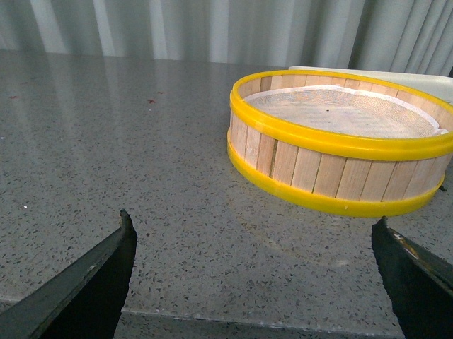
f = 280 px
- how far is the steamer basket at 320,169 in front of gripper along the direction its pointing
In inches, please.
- 4.3 inches from the fingertips.
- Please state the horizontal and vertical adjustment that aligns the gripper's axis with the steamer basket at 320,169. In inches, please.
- You'd move 2.5 inches to the right and 1.4 inches down.
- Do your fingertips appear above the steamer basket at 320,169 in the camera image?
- No.
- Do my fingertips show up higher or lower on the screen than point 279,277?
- In the camera image, the fingertips appear higher than point 279,277.
